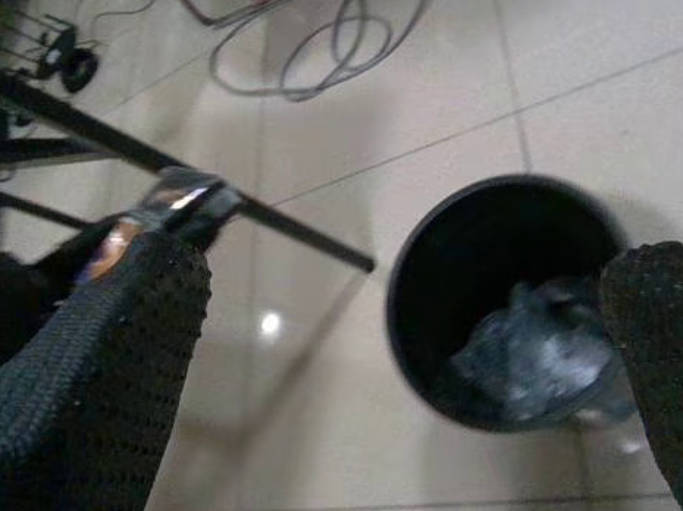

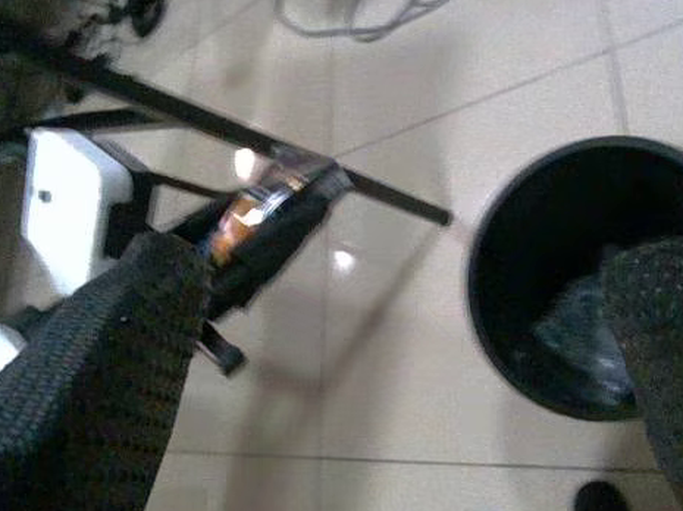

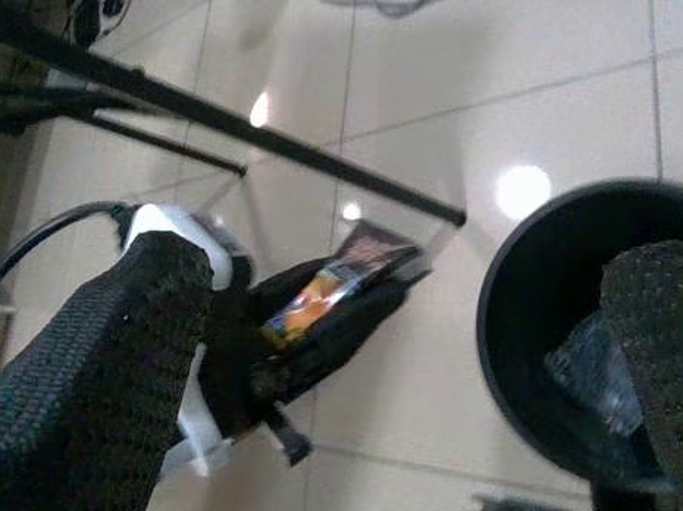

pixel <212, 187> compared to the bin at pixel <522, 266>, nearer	The bin at pixel <522, 266>
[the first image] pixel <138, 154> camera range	0.630 metres
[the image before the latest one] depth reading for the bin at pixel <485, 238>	0.580 metres
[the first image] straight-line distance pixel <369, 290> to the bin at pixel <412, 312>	0.301 metres
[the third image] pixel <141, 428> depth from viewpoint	0.076 metres
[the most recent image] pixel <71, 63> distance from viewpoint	0.471 metres
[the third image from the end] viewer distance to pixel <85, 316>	0.071 metres
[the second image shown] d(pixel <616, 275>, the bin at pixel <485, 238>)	0.491 metres
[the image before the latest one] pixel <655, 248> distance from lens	0.092 metres
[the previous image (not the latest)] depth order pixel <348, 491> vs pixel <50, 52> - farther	Pixel <348, 491>
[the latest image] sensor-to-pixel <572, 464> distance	0.479 metres
